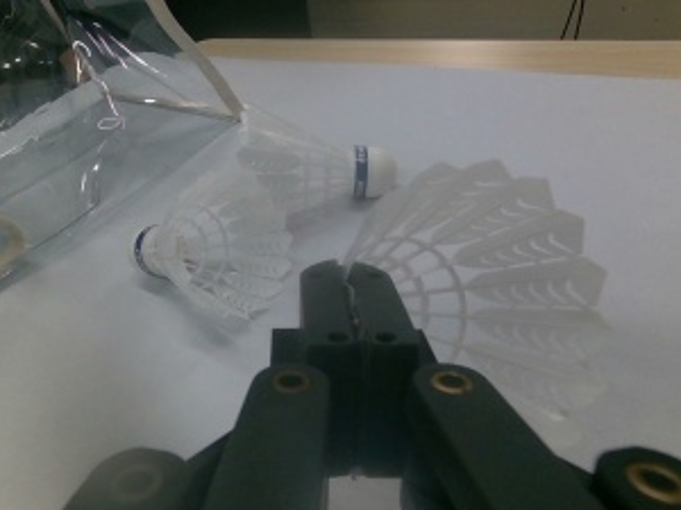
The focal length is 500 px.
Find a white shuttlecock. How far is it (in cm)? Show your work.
Pixel: (214, 248)
Edge pixels: (177, 203), (272, 297)
Apparent size = √((272 - 177)² + (297 - 203)²) = 134 px
Real size ≈ 5.8 cm
Distance = focal length × real size / apparent size = 500 × 5.8 / 134 = 21.6 cm
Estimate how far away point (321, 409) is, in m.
0.067
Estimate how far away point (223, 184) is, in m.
0.213
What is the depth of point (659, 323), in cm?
16.4
